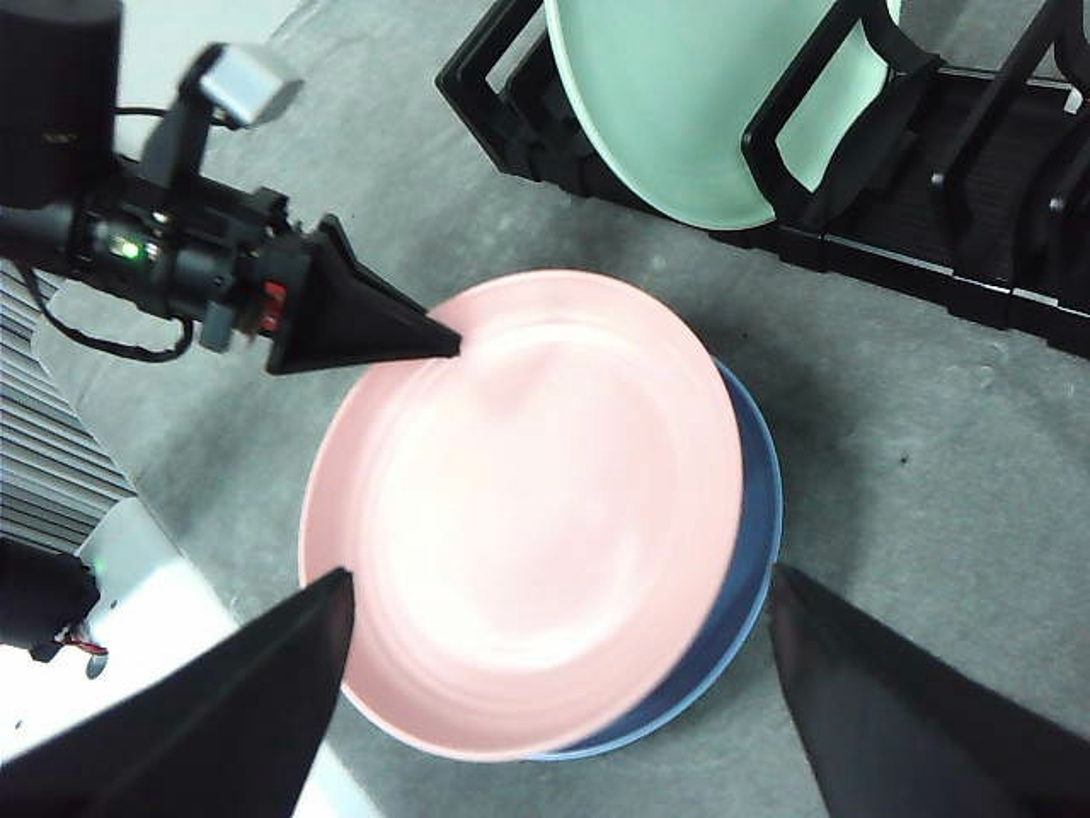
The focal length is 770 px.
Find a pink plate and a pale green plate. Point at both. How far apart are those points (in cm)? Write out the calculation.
Pink plate: pixel (528, 498), depth ≈ 33.7 cm
Pale green plate: pixel (668, 77), depth ≈ 33.9 cm
Offset in the image plane ≈ 19.5 cm
Depth offset = 33.9 - 33.7 = 0.2 cm
Total distance = √(offset in the image plane² + depth offset²) = √(19.5² + 0.2²) = 19.5 cm
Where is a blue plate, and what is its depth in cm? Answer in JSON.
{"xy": [743, 592], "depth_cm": 29.9}
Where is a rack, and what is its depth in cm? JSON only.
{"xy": [951, 196], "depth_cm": 28.3}
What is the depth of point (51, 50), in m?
0.25
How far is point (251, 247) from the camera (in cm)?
30.3
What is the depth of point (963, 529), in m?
0.29
